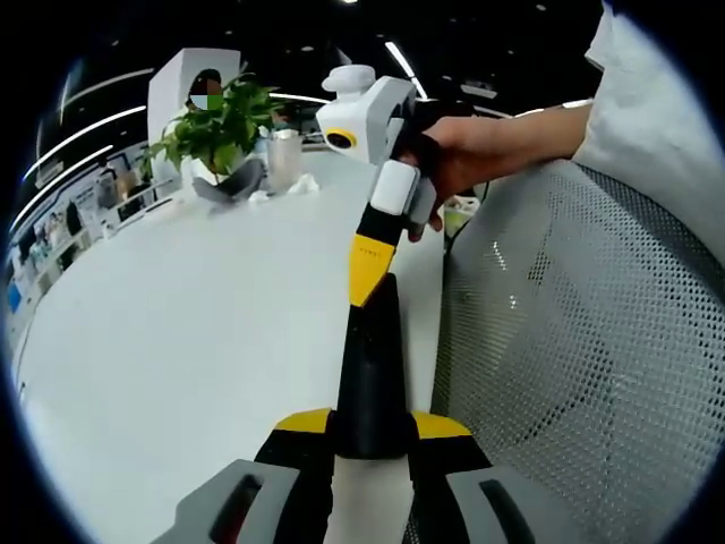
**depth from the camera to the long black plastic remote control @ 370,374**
125 mm

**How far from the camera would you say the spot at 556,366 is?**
95 mm

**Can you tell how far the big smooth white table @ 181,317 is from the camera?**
174 mm

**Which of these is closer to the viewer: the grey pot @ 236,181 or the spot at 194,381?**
The spot at 194,381

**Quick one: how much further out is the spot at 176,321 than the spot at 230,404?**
49 mm

